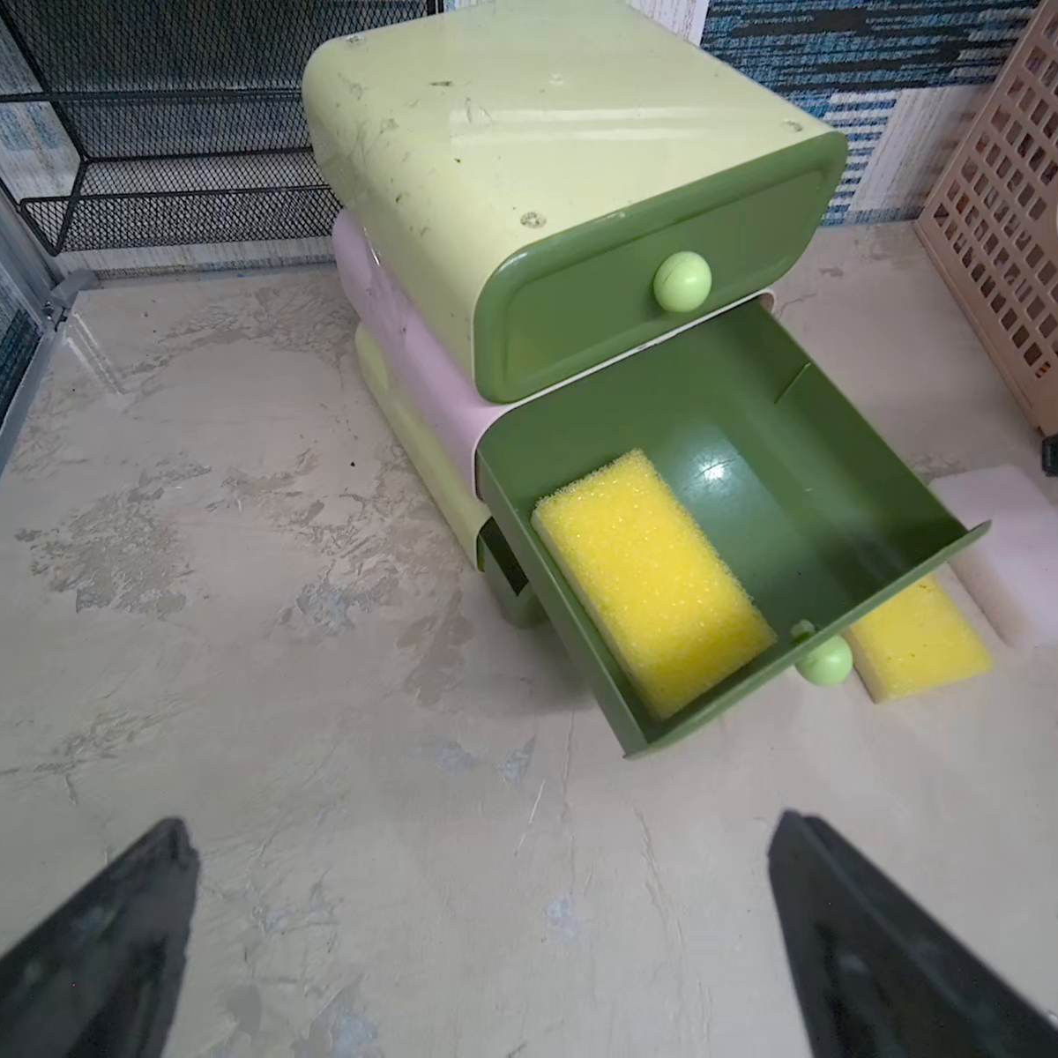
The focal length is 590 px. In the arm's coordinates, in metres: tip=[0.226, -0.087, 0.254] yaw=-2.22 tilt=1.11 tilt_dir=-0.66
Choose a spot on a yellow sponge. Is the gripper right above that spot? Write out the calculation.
Yellow sponge: pixel (917, 644)
Spot straight below the gripper: (487, 939)
Gap right in the image ≈ 0.250 m
Gap up in the image ≈ 0.132 m
Image right, in the arm's axes = (cos(yaw), sin(yaw)) = (cos(-2.22), sin(-2.22)) = (-0.605, -0.797)
Image up, in the arm's axes = (-sin(yaw), cos(yaw)) = (0.797, -0.605)
Move = gap right × image right + gap up × image up = 0.250 × (-0.605, -0.797) + 0.132 × (0.797, -0.605) = (-0.046, -0.279) m
Goal = tip + move = (0.226, -0.087) + (-0.046, -0.279) = (0.180, -0.366) m
Distance to move = √((-0.046)² + (-0.279)²) = 0.283 m
Lined up (within 0.02 m)? 0.283 ≥ 0.02, so no
